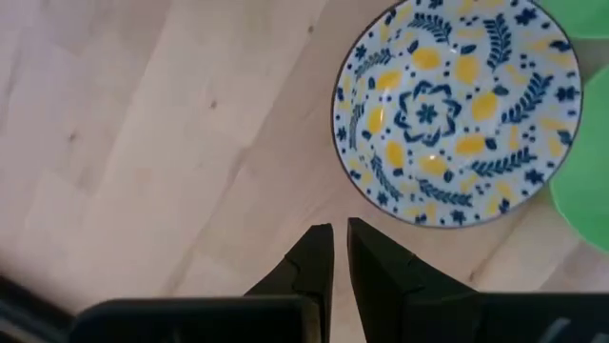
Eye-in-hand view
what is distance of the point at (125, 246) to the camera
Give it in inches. Depth: 10.2 inches.
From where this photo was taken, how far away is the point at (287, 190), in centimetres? Maybe 23.6 centimetres.
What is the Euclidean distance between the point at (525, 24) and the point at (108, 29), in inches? It's about 10.3 inches.
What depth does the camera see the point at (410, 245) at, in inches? Close to 9.3 inches.
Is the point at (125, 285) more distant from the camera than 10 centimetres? Yes.
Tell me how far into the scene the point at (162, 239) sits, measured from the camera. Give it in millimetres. Approximately 255 millimetres.
